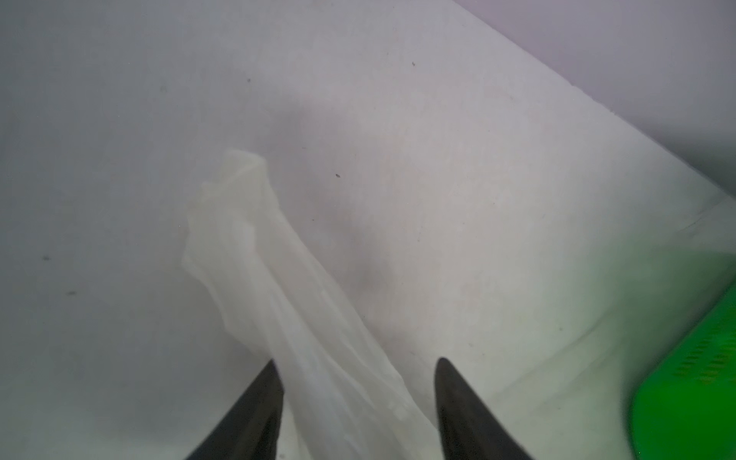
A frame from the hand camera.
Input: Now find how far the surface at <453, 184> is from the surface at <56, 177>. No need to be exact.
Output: 0.18 metres
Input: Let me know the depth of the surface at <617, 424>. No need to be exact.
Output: 0.17 metres
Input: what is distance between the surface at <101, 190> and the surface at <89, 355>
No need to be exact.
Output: 0.06 metres
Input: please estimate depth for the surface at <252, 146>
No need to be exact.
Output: 0.12 metres
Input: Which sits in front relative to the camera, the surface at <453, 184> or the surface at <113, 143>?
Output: the surface at <113, 143>
